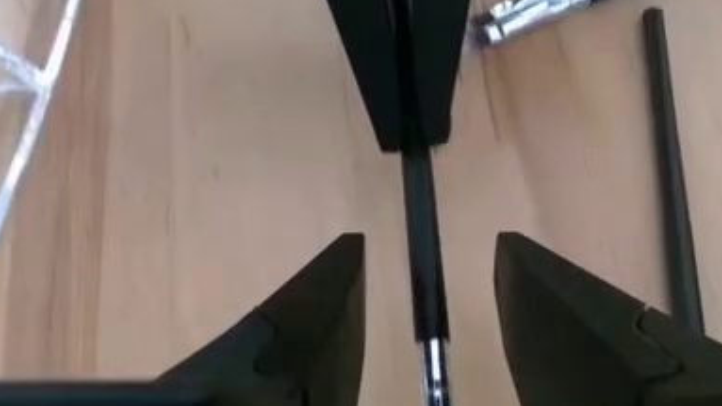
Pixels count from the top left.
[request] how much further is point (577,159) than point (566,371) from the cam
[reply] 0.077 m
[request] How far back from the lens is point (600,78)?
[reply] 0.159 m
[request] What is the distance between the camera and point (127,306)?
[reply] 0.160 m
[request] Say the depth of point (76,242).
[reply] 0.166 m
[request] From this vantage point, how far off is point (366,138)?
[reply] 0.164 m
[request] How far off is point (204,21) from whoever took this picture?
[reply] 0.180 m
